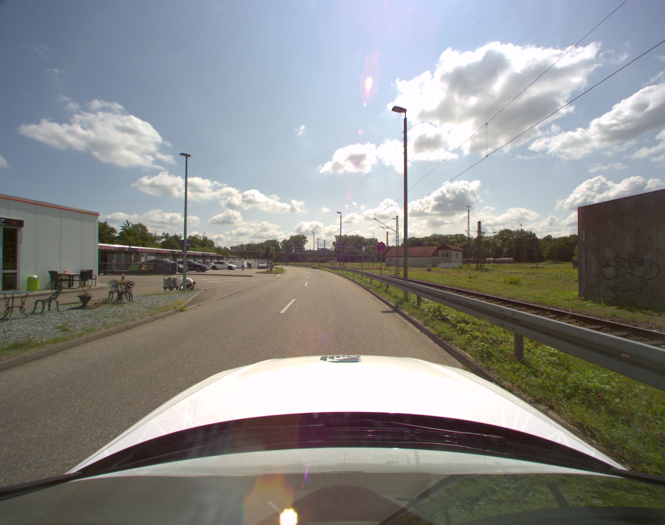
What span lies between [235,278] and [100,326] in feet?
63.5

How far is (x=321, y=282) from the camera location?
19582mm

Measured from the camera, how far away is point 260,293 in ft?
43.6

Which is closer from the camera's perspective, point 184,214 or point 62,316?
point 62,316

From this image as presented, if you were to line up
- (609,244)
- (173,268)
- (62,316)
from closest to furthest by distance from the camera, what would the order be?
(62,316)
(609,244)
(173,268)

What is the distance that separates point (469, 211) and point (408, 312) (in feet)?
161

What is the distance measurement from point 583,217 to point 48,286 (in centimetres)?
2591

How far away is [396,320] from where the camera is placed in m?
6.58

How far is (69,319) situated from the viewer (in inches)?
263

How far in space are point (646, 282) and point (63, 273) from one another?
85.9 feet

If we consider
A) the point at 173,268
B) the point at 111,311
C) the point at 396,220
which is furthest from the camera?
the point at 396,220

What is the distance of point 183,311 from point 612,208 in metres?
16.5

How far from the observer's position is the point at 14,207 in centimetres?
1162

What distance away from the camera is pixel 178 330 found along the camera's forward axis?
6.07 meters

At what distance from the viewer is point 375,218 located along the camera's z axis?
3208 centimetres

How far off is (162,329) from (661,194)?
15.9 metres

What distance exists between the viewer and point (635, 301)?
901 centimetres

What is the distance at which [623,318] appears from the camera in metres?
7.31

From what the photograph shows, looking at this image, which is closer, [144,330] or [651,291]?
[144,330]

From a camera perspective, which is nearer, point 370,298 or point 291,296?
point 370,298

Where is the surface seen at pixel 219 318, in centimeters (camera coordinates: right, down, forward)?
(-344, 167, 728)

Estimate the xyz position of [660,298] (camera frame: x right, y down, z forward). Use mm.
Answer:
(10875, 1243, 8368)

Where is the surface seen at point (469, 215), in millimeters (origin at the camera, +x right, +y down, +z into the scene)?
(25759, -8659, 48276)
